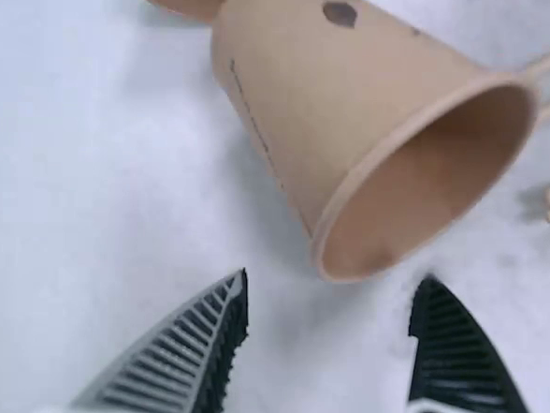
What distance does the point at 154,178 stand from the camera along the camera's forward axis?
19.4cm

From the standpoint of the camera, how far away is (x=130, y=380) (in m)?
0.089

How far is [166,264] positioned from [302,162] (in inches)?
4.12

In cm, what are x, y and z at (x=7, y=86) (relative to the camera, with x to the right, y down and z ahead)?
(-14.3, -6.4, 22.4)

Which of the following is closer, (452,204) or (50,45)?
(452,204)

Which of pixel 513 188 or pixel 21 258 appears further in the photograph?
pixel 21 258

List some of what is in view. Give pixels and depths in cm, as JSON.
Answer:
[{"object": "toppled paper cup", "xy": [367, 141], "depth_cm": 9.6}]

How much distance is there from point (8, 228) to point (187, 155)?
0.104 m

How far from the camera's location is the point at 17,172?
216 millimetres

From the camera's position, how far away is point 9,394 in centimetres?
20.1

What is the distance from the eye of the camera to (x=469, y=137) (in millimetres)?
141

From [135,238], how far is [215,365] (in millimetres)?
112

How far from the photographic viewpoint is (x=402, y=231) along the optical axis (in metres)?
0.151

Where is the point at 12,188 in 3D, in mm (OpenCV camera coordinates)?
(-135, -9, 216)

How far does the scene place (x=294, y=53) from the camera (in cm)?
11.5

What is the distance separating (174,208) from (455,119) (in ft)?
0.393

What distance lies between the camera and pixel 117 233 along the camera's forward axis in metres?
0.198

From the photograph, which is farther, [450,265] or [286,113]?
[450,265]
